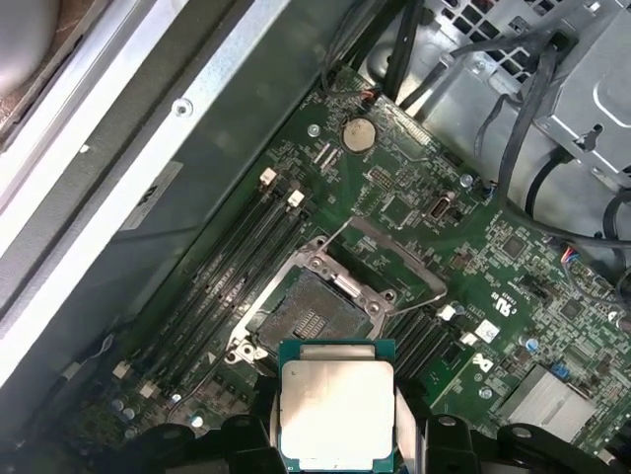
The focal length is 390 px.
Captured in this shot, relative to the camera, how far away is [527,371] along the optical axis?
26.1 cm

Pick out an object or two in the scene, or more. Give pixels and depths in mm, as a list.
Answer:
- cpu (336, 407): 149 mm
- green motherboard (464, 267): 253 mm
- square metal-framed socket (308, 319): 251 mm

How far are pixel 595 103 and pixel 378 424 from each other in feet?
0.528

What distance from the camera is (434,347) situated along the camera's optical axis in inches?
9.91

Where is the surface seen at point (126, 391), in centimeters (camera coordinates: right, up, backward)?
(-12.3, -9.8, -25.5)

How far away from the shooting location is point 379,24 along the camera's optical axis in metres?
0.253

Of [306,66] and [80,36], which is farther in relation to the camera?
[80,36]

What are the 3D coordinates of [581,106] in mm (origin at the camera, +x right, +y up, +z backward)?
(114, 58, -164)

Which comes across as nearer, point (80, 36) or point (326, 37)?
point (326, 37)

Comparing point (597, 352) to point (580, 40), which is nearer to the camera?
point (580, 40)

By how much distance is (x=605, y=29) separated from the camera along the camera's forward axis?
0.163m

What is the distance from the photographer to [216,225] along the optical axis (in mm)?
248

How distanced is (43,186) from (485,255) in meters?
0.302

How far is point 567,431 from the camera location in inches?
9.96

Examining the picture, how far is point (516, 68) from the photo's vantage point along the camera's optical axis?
241 mm

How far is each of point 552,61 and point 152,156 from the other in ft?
0.585

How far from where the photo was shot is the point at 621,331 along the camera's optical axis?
25.9 cm
